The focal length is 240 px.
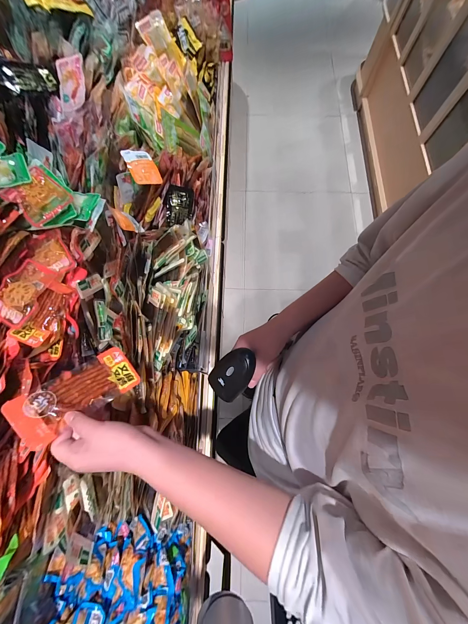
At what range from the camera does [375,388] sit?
0.236m

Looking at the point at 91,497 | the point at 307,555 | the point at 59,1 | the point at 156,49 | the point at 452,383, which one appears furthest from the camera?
the point at 156,49

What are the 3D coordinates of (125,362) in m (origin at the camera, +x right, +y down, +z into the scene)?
(-0.179, 0.083, 0.395)

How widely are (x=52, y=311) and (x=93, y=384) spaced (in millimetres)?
184

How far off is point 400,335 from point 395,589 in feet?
0.660

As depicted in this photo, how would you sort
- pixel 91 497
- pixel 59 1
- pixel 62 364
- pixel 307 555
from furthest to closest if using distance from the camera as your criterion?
pixel 59 1 → pixel 62 364 → pixel 91 497 → pixel 307 555

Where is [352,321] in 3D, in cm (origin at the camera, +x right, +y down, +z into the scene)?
(14.5, 1.2, 29.4)

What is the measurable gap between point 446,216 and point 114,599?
82.4cm

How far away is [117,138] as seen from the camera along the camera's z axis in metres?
0.623

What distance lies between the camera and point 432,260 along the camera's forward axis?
21.8cm

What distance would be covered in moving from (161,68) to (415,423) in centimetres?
103.1

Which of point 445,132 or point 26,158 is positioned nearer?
point 26,158

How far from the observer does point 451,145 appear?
1243mm

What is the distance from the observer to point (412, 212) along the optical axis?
29.4cm

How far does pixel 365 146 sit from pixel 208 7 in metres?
1.633

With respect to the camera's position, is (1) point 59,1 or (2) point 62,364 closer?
(2) point 62,364

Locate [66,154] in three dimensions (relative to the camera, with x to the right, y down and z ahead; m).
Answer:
(-0.362, -0.340, 0.518)

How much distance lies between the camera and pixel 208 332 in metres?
0.791

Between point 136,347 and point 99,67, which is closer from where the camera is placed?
point 136,347

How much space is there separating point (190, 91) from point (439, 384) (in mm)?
964

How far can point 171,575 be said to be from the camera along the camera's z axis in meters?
0.436

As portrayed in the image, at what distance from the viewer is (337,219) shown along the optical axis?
6.554 ft

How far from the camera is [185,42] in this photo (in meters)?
0.808
